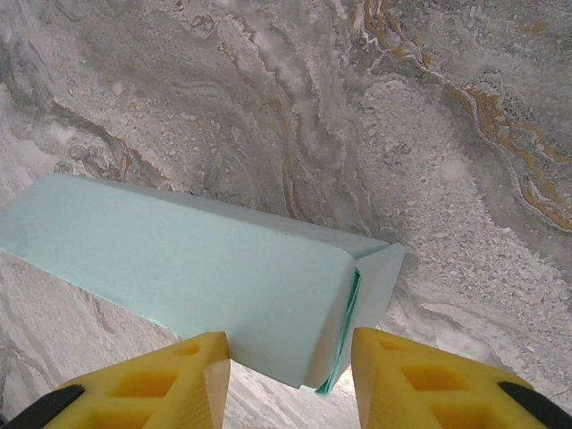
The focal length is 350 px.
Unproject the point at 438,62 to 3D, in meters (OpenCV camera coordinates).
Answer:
(0.080, -0.081, 0.183)

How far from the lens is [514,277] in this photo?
6.71 inches

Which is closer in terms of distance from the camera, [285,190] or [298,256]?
[298,256]

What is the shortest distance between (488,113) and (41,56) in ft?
1.266

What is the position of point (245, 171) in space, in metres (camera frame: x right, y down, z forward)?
(-0.028, -0.030, 0.236)

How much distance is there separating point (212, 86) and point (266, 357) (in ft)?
0.682

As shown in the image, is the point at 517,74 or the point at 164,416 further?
the point at 517,74

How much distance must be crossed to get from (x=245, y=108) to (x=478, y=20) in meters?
0.141

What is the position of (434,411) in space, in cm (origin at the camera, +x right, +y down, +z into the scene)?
(2.5, 3.3, 5.8)

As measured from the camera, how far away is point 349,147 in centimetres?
20.5

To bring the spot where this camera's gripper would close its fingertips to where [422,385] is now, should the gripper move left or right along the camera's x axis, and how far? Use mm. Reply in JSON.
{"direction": "right", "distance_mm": 27}

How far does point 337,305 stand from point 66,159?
1.053 ft

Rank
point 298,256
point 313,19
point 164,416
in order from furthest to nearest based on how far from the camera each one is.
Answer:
point 313,19 → point 298,256 → point 164,416

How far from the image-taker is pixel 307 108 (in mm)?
216

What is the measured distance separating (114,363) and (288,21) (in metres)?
0.300

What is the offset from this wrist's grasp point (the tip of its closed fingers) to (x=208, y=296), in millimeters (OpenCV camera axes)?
(-24, -11, 9)

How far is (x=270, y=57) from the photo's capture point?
226mm

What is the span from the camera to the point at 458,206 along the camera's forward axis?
0.180 m

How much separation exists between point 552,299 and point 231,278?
15.6cm

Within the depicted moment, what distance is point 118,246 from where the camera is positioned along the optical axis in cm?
12.2

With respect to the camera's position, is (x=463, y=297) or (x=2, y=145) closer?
(x=463, y=297)

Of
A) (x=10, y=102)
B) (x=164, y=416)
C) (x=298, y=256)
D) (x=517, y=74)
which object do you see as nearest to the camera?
(x=164, y=416)

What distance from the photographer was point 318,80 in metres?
0.212

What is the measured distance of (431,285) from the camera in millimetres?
187

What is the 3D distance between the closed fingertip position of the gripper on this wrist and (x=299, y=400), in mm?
153

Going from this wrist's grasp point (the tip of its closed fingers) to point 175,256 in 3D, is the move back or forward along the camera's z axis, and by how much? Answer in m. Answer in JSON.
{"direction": "forward", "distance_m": 0.020}

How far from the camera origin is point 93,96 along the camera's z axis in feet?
0.987
